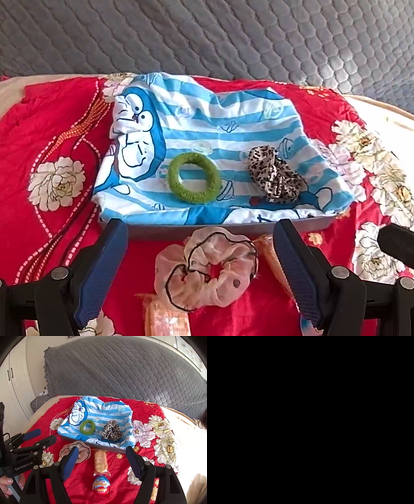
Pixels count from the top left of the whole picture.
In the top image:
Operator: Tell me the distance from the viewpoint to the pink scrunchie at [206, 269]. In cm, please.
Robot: 24 cm
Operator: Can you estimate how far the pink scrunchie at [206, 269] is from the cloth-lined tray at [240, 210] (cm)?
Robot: 8 cm
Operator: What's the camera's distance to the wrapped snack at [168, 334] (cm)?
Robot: 20 cm
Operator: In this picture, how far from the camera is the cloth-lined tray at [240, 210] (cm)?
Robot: 29 cm
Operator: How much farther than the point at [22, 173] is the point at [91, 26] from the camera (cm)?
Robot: 20 cm
